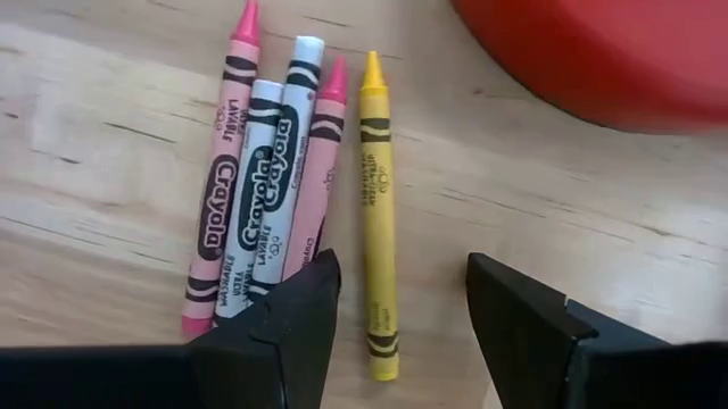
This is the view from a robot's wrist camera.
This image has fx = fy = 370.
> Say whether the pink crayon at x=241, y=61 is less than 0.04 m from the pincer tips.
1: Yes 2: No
2
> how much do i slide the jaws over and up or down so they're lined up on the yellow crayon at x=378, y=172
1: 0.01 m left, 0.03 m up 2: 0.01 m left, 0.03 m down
1
